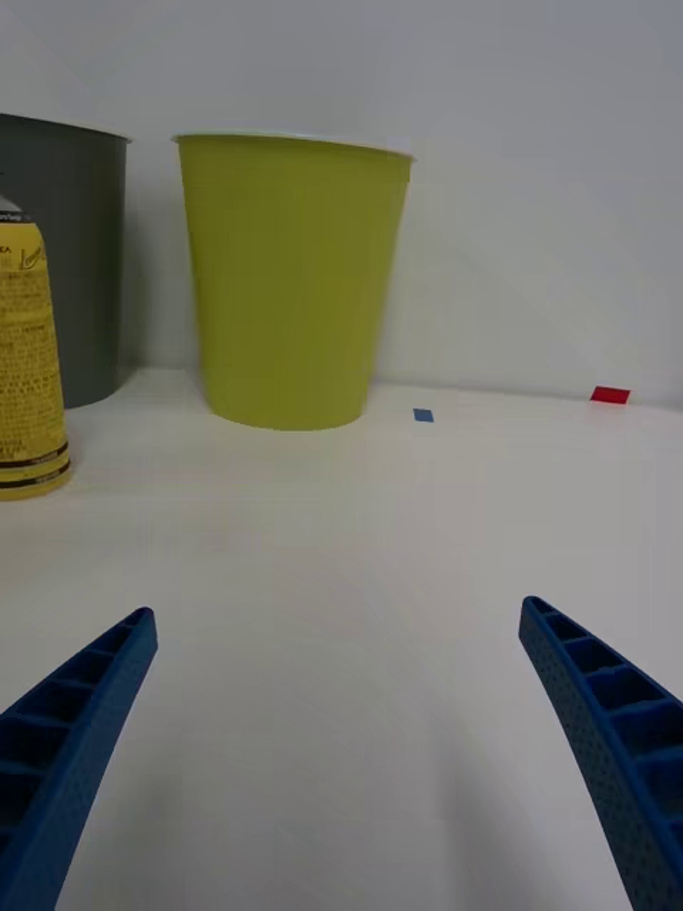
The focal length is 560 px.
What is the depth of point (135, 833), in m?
0.175
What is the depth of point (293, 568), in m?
0.313
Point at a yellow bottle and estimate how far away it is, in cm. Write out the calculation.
Location: (30, 369)
Edge pixels: (34, 224), (34, 496)
Size in pixels = 496 − 224 = 272 px
True size ≈ 16.4 cm
Distance = focal length × true size / size in pixels = 560 × 16.4 / 272 = 33.8 cm
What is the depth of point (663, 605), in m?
0.308
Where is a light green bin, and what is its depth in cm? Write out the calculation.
Location: (292, 283)
Edge pixels: (276, 429), (294, 136)
Size in pixels = √((294 − 276)² + (429 − 136)²) = 294 px
True size ≈ 23.0 cm
Distance = focal length × true size / size in pixels = 560 × 23.0 / 294 = 43.8 cm
